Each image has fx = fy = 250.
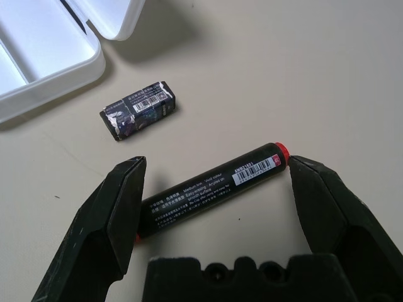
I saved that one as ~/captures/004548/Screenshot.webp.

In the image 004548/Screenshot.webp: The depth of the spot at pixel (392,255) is 2.6in.
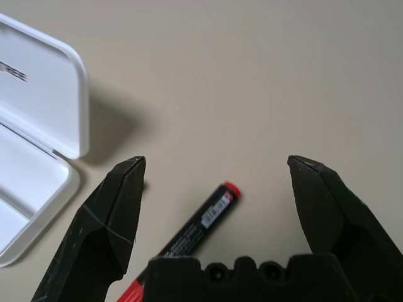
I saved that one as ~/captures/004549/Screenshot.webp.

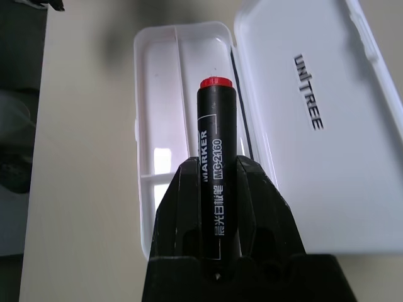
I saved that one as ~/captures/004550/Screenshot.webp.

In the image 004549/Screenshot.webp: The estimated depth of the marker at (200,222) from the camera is 6.9in.
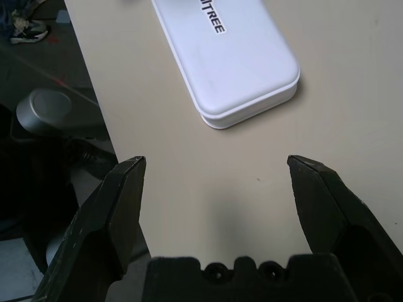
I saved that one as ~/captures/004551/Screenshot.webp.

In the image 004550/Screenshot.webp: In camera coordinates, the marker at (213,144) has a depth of 4.4in.
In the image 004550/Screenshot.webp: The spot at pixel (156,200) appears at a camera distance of 7.1in.
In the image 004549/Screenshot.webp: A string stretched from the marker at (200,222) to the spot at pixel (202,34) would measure 8.4in.
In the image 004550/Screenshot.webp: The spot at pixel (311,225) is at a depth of 5.4in.
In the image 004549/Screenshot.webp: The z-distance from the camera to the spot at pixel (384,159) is 8.0in.
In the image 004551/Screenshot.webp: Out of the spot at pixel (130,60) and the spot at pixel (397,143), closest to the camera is the spot at pixel (397,143).
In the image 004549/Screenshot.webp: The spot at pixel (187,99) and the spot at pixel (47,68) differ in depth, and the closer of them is the spot at pixel (47,68).
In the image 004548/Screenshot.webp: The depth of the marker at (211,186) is 5.1in.
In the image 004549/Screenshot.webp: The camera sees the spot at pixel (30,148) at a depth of 8.4in.
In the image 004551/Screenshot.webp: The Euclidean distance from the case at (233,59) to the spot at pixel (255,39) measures 1.0in.
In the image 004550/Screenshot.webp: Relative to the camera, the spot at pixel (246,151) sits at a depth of 7.4in.
